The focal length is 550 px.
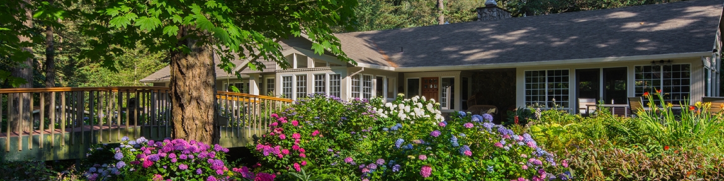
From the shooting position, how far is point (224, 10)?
4.69 metres

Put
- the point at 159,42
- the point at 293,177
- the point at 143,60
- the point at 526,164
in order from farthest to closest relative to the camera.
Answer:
the point at 143,60 > the point at 293,177 > the point at 159,42 > the point at 526,164

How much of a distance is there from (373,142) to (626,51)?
24.0 feet

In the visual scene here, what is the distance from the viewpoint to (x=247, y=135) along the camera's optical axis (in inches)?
357

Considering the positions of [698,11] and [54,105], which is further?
[698,11]

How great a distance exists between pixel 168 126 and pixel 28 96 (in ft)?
15.6

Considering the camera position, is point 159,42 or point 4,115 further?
point 4,115

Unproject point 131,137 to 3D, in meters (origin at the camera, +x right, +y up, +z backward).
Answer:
(-3.33, -0.67, -7.97)

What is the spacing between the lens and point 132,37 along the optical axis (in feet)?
19.3

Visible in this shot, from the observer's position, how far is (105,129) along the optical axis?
7.79m

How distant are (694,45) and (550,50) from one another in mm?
3134

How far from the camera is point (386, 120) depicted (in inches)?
357

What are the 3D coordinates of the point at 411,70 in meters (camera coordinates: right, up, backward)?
(1.36, 0.54, -15.07)

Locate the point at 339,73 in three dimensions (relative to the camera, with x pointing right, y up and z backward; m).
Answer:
(-0.58, 0.43, -13.78)

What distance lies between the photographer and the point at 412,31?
1908 centimetres

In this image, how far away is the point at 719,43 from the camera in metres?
14.7

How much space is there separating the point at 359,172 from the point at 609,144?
106 inches

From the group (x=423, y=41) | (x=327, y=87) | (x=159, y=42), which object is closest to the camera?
(x=159, y=42)

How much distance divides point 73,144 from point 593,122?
678cm

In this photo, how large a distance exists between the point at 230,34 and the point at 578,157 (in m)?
3.09

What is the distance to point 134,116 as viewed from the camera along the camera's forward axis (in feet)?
25.9

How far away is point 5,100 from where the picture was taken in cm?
1768

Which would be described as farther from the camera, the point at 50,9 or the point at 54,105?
the point at 54,105
